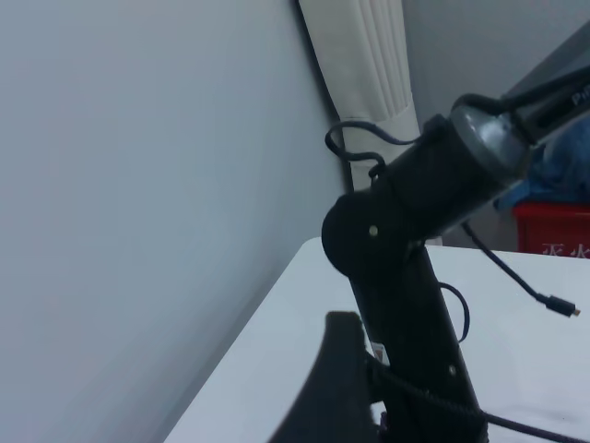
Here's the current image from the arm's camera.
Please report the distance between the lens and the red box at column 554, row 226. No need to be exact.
Approximately 1.37 metres.

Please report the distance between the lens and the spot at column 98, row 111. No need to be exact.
Approximately 0.71 metres.

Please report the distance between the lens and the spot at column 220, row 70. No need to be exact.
Approximately 0.95 metres.

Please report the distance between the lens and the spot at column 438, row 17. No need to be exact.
Approximately 1.37 metres.

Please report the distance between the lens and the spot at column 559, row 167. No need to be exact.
Approximately 1.32 metres.

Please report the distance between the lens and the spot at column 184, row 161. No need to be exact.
Approximately 0.87 metres.

